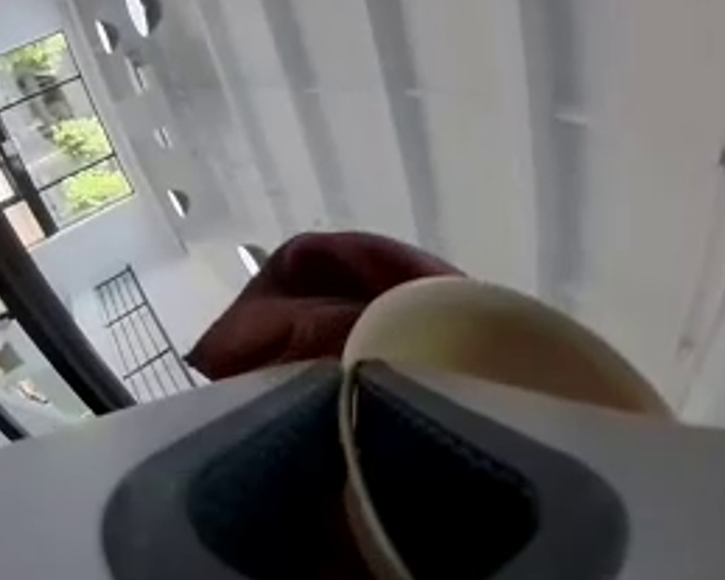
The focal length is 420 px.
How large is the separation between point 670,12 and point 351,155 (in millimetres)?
3419

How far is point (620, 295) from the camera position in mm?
2935

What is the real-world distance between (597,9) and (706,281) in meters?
1.689

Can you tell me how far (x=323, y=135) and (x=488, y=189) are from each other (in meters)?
2.147

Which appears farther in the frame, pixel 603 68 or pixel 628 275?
pixel 628 275

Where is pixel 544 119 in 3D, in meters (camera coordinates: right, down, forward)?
(1.195, -1.036, 2.452)

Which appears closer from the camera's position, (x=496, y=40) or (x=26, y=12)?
(x=496, y=40)

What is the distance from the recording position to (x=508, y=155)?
2.984 m

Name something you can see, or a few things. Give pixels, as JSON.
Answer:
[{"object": "cloth", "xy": [314, 298]}]

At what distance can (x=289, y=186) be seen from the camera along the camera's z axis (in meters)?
5.570

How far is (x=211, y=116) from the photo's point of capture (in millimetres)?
5566

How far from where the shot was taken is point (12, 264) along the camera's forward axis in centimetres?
58.7

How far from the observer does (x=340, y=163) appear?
471.9cm

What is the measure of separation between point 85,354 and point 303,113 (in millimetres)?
4220

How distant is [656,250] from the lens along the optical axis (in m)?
2.430

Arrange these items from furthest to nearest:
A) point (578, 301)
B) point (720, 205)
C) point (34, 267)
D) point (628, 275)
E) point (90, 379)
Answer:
point (578, 301) → point (628, 275) → point (720, 205) → point (90, 379) → point (34, 267)

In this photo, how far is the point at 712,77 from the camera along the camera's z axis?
1.529 meters

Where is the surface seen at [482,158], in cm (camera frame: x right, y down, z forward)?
(99.0, -102.3, 324.1)
